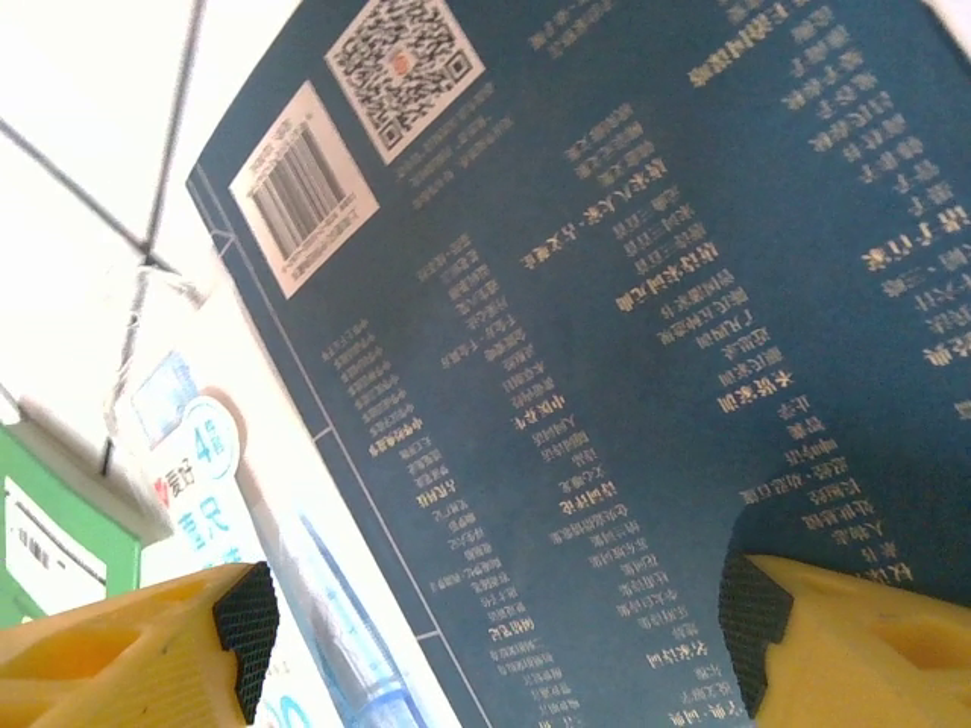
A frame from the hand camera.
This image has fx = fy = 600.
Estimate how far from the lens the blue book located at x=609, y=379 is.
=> 103 millimeters, roughly.
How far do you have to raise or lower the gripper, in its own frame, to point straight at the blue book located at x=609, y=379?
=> The gripper should go 25 millimeters up.
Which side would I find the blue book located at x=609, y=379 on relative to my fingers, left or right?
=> Right for the blue book located at x=609, y=379.
